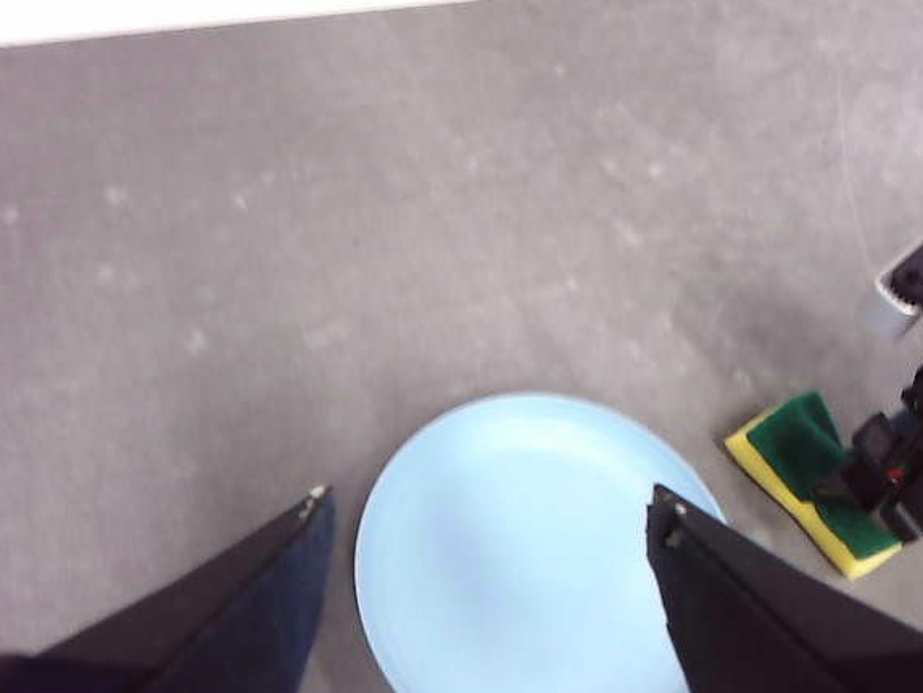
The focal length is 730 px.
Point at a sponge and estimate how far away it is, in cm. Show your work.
Location: (790, 447)
Edges: (768, 411), (858, 576)
Size in pixels = √((858 - 768)² + (576 - 411)²) = 188 px
Physical size ≈ 10.5 cm
Distance from the camera = focal length × physical size / size in pixels = 730 × 10.5 / 188 = 40.8 cm
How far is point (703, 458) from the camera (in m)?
0.46
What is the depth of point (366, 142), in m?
0.59
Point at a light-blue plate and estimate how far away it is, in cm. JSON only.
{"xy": [514, 619], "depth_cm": 37.9}
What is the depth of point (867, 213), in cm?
63.7
